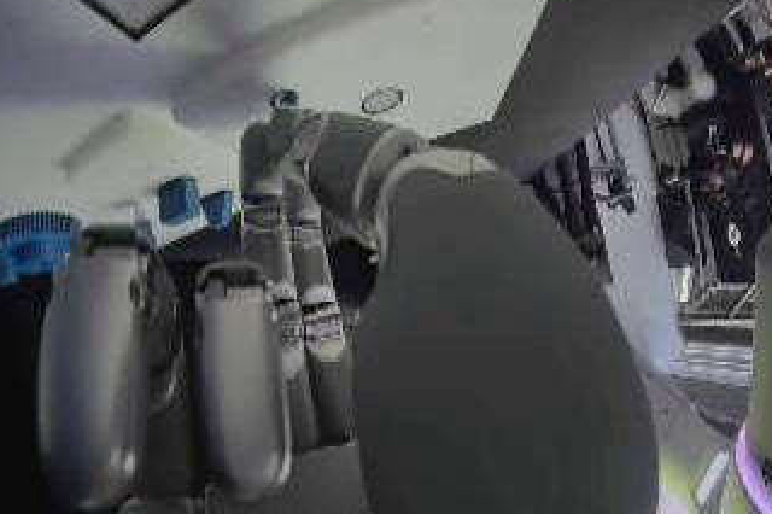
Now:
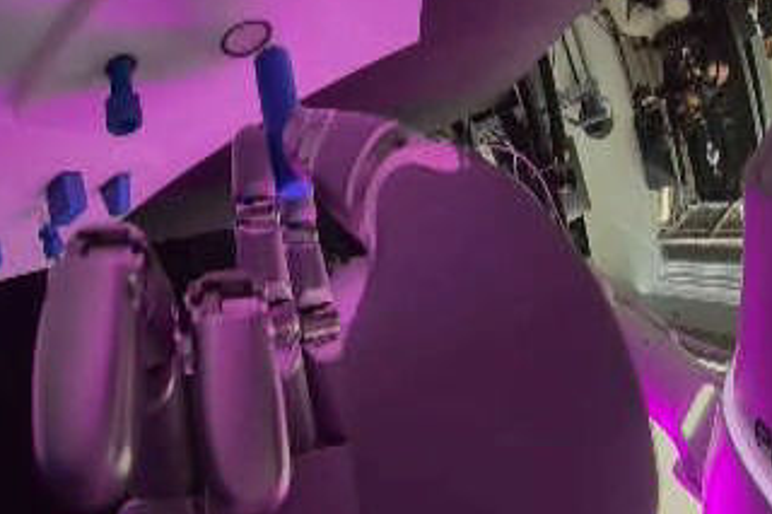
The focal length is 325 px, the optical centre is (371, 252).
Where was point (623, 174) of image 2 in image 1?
[645, 252]
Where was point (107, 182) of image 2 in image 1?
[212, 194]
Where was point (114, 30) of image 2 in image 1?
[296, 68]
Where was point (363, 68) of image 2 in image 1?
[443, 136]
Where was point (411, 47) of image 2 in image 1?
[484, 123]
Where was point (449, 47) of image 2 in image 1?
[512, 125]
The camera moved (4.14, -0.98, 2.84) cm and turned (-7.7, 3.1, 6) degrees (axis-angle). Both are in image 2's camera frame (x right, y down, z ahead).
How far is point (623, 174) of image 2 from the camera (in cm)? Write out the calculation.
Match in image 1: (645, 252)
Lens distortion: too large to triangulate
Depth by eye ≈ 231.0 cm
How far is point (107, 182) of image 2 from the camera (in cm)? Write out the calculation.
Match in image 1: (212, 194)
Lens distortion: too large to triangulate
Depth by eye ≈ 15.7 cm
